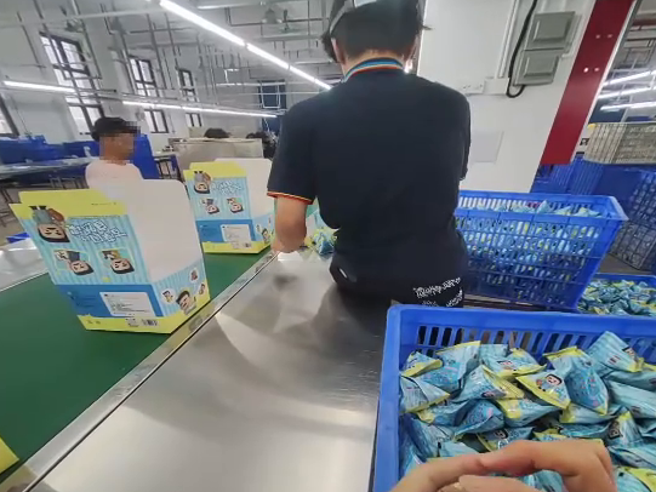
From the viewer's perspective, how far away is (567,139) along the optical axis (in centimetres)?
233.4

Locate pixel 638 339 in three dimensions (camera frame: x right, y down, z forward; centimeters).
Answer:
(44.4, 17.7, 52.7)

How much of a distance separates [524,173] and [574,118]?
367 mm

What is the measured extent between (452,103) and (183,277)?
709mm

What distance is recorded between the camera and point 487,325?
551 mm

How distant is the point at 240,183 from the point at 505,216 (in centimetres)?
80.8

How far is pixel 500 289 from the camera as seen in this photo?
1.294 metres

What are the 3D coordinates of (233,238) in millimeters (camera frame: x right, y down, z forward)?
(-310, -25, 1260)

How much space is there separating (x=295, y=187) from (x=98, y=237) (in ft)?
1.331

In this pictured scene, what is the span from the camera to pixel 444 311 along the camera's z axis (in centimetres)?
55.4

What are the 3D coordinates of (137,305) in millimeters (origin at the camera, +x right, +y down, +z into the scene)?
(-379, 155, 725)

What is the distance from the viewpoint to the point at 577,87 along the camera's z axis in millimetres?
2119

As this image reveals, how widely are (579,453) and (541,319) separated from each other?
0.405m

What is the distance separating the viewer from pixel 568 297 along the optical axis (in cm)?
123.4

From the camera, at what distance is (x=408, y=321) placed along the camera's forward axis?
554 mm

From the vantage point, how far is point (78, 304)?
74.3 centimetres

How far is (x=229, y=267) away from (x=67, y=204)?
2.205 feet

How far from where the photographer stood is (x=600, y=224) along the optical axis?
3.727 ft
